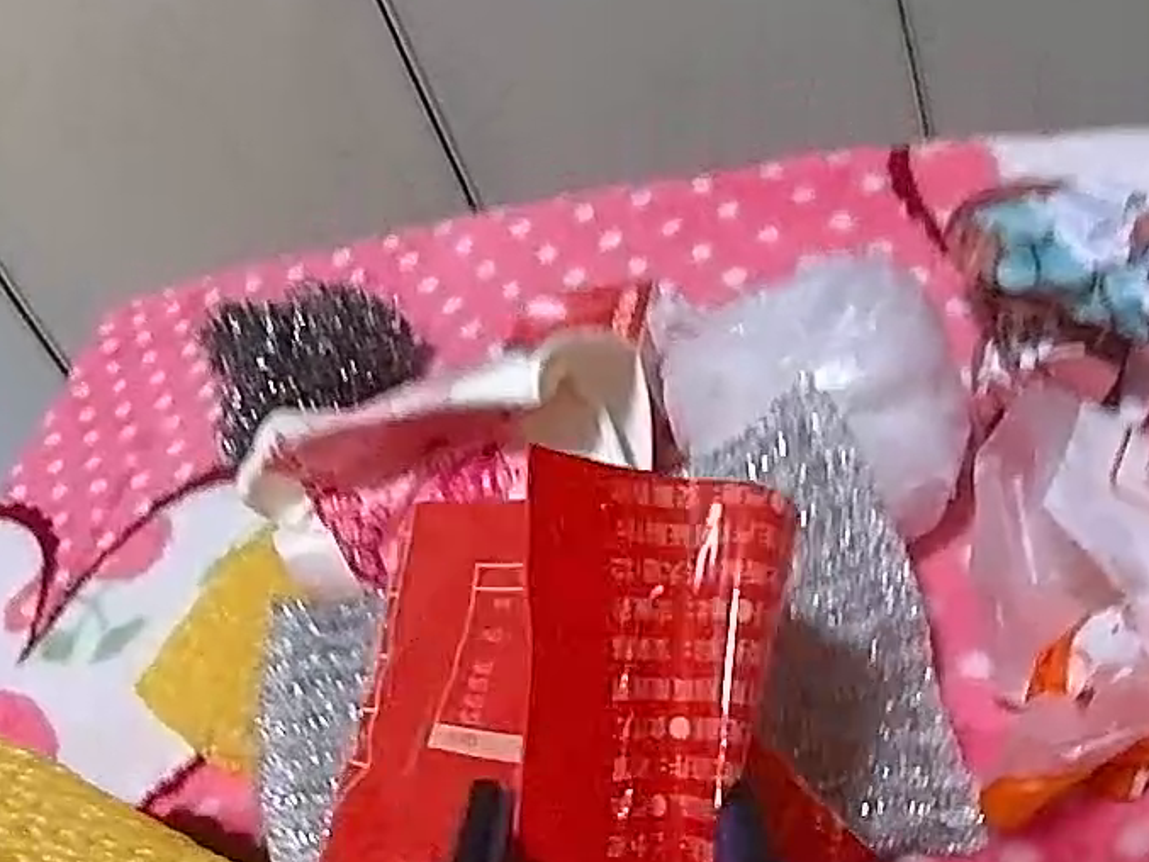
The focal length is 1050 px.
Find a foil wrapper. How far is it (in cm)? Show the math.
Pixel: (854, 701)
Edges: (771, 408), (894, 856)
Apparent size = sqrt((894 - 771)**2 + (856 - 408)**2) = 465 px
True size ~ 8.5 cm
Depth = focal length * true size / apparent size = 1050 * 8.5 / 465 = 19.2 cm
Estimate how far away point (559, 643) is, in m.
0.115
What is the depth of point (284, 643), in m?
0.211
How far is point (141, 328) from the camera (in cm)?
40.5
